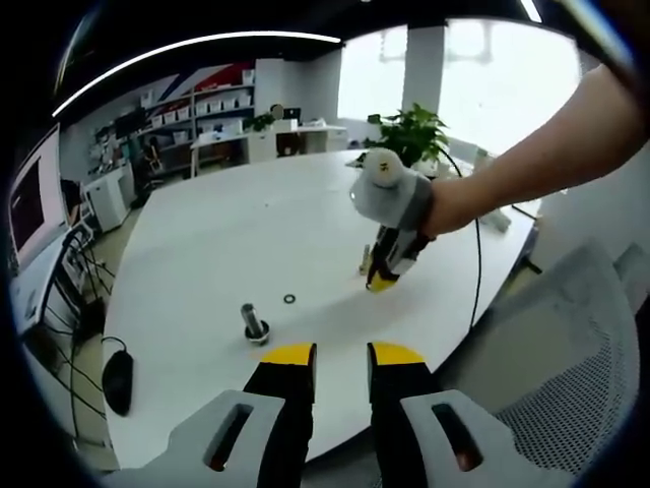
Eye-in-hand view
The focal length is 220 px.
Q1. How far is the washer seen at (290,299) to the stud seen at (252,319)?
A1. About 0.10 metres

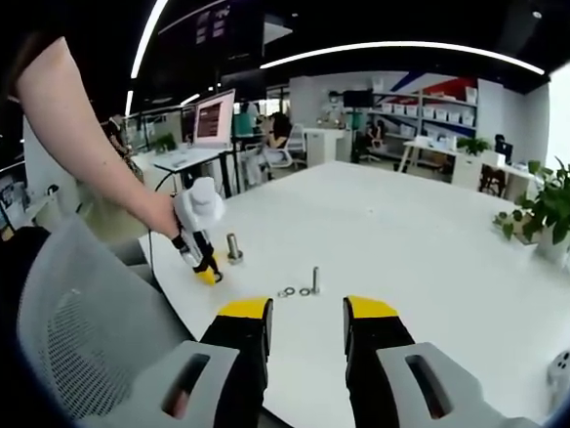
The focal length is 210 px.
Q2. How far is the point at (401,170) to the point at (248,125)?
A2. About 2.34 metres

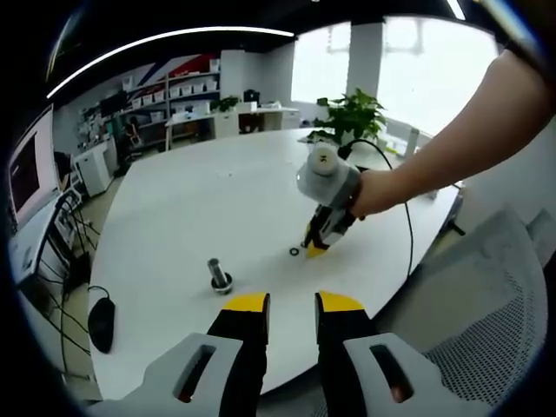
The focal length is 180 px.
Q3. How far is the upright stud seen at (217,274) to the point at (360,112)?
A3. About 0.96 metres

